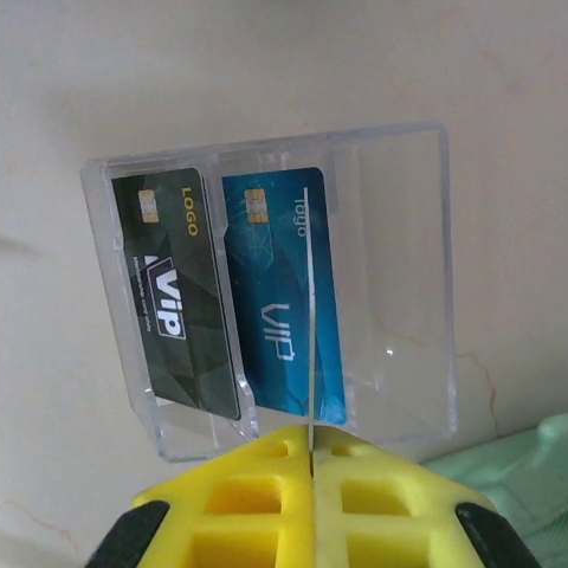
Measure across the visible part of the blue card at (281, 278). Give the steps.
Physical span ≈ 8.2 cm
Endpoints: (271, 173), (294, 413)
Span in pixels = √((294 − 271)² + (413 − 173)²) = 241 px
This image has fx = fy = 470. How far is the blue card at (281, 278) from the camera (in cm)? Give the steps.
Depth = focal length × physical span / span in pixels = 470 × 8.2 / 241 = 16.0 cm
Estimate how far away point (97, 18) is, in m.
0.164
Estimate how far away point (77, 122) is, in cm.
17.0
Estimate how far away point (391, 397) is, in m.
0.218
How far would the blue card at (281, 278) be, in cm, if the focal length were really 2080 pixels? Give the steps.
Depth = focal length × physical span / span in pixels = 2080 × 8.2 / 241 = 70.8 cm
